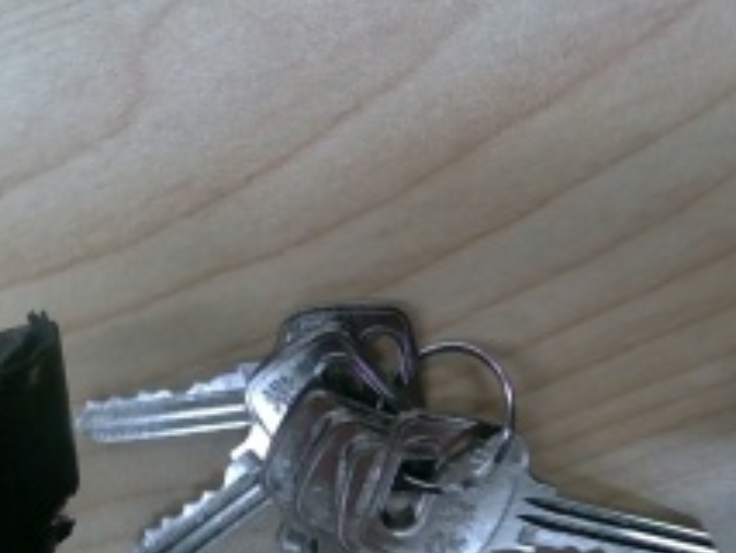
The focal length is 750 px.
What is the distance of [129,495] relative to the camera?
113 millimetres

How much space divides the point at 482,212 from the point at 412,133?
0.046 feet

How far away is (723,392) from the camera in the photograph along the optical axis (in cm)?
10.3

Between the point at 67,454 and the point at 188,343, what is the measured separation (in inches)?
1.02

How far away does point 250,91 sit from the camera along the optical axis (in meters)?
0.101

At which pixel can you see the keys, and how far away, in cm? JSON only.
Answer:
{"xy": [374, 489], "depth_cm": 9.4}

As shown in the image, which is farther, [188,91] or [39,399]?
[188,91]

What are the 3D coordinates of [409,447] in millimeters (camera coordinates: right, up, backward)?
(5, -21, -92)

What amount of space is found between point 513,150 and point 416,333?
0.028m

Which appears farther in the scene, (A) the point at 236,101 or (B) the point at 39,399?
(A) the point at 236,101

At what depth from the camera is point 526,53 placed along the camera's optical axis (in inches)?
3.84

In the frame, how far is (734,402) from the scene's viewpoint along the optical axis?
0.103 metres

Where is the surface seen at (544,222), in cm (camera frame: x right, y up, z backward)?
(2.4, 0.7, -10.1)

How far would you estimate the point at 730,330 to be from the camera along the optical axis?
0.333ft

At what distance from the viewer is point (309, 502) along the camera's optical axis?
90 mm

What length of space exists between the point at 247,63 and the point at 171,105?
0.012m

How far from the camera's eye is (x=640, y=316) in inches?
4.02
